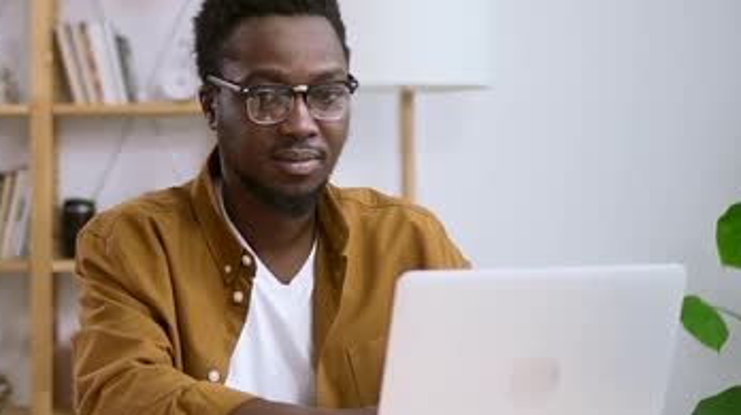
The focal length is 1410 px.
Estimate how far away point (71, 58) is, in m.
3.69
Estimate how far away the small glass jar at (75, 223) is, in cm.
370.3
